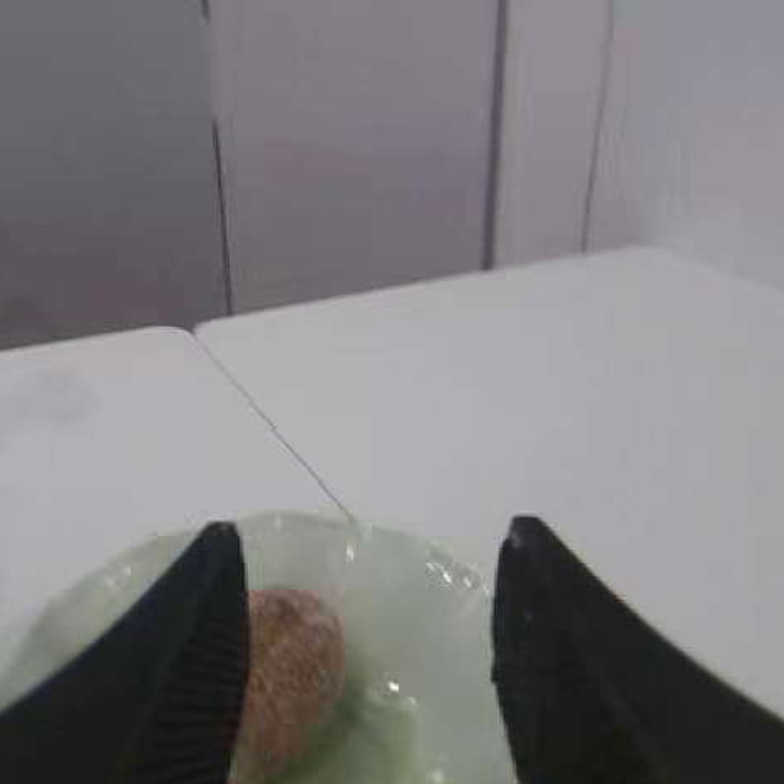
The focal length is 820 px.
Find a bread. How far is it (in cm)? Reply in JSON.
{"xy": [295, 635], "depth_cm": 33.4}
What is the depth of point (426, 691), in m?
0.367
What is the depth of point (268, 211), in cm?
104.6
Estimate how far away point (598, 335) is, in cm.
76.6
